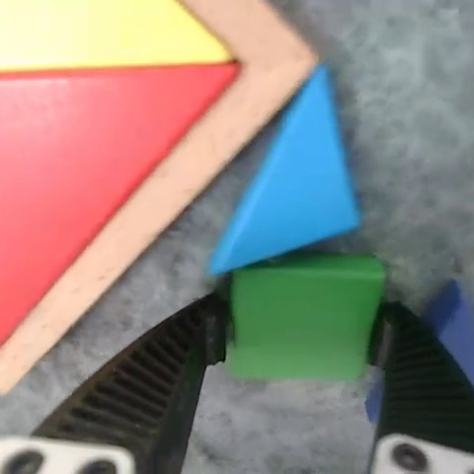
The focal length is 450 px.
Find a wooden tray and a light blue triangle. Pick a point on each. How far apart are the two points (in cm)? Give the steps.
Wooden tray: at (172, 197), depth ≈ 9.2 cm
Light blue triangle: at (295, 189), depth ≈ 9.0 cm
Difference across the image ≈ 2.5 cm
Depth difference = 9.2 - 9.0 = 0.2 cm
Total distance = √(difference across the image² + depth difference²) = √(2.5² + 0.2²) = 2.5 cm
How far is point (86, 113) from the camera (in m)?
0.085
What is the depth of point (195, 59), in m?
0.079
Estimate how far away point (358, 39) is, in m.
0.084
